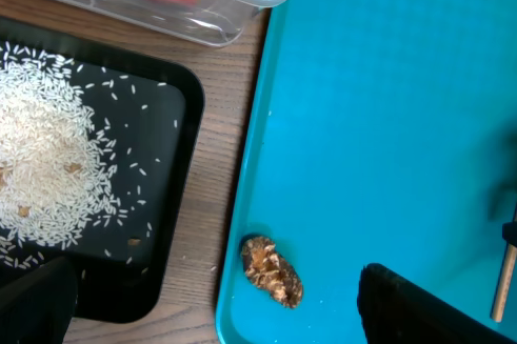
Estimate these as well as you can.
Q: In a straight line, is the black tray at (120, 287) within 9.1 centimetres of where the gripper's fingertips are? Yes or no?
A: no
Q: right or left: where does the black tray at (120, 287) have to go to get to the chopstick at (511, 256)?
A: right
